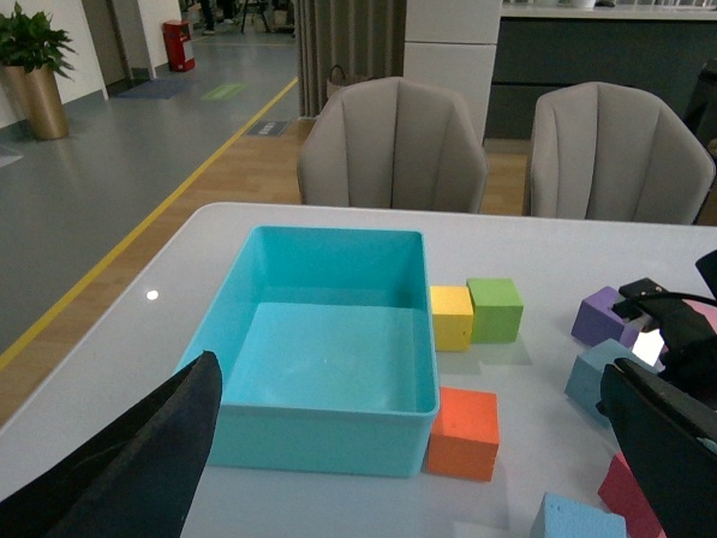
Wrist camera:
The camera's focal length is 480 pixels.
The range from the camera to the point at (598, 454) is 47.4 cm.
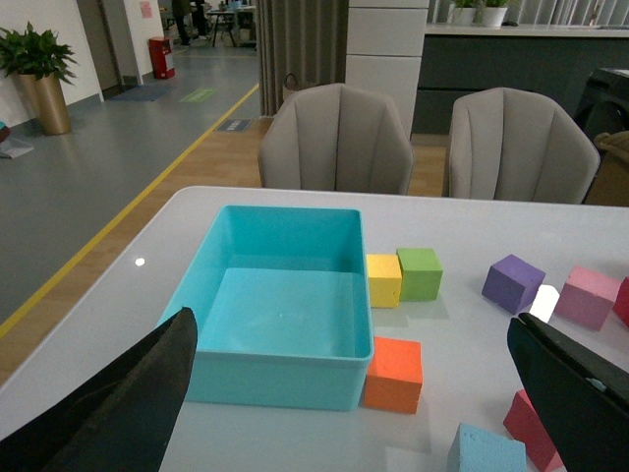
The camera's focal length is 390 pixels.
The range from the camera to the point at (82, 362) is 52.1 cm.
